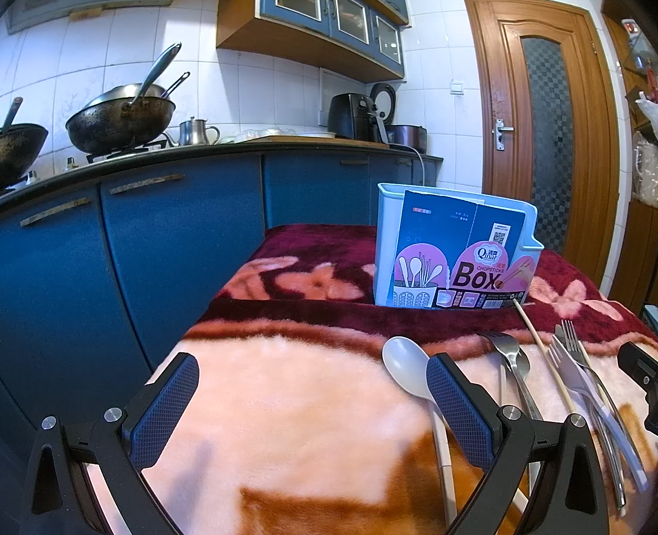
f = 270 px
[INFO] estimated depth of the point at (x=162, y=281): 19 inches
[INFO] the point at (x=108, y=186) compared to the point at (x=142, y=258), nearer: The point at (x=108, y=186)
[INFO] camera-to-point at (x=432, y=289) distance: 10 inches
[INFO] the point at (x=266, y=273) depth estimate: 13 inches
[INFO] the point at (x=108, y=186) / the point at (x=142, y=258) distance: 6 inches
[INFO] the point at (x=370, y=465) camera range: 4 inches
